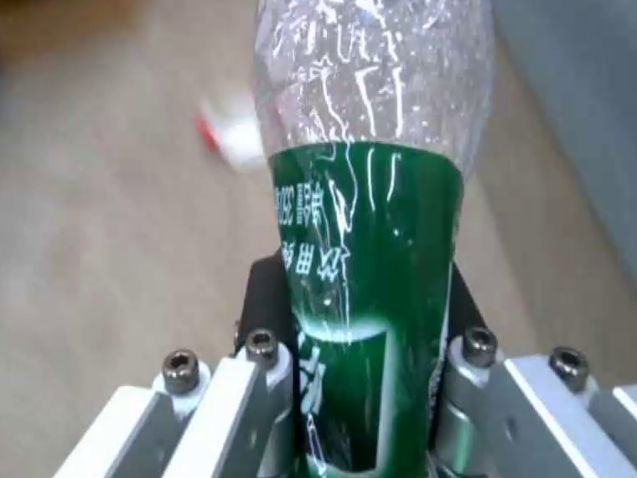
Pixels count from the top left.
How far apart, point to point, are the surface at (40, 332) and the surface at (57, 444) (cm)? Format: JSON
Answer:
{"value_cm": 16.2}
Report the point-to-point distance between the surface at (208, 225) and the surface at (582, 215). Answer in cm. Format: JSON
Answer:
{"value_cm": 52.0}
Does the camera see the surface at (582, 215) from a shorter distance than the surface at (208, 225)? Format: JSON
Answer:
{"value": true}
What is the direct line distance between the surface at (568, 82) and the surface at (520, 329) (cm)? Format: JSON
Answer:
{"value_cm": 21.4}
